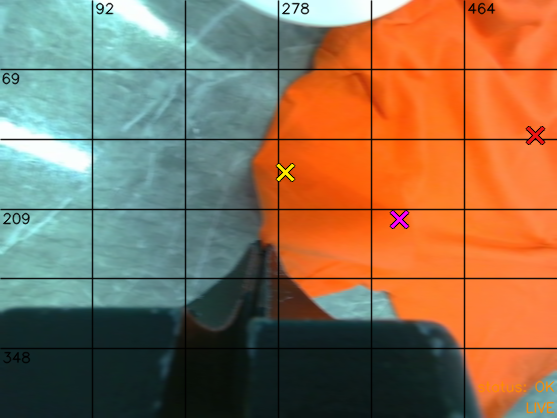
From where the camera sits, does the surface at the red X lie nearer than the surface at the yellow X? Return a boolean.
False

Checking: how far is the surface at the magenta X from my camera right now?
24.8 cm.

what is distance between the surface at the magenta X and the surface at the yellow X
9.5 cm.

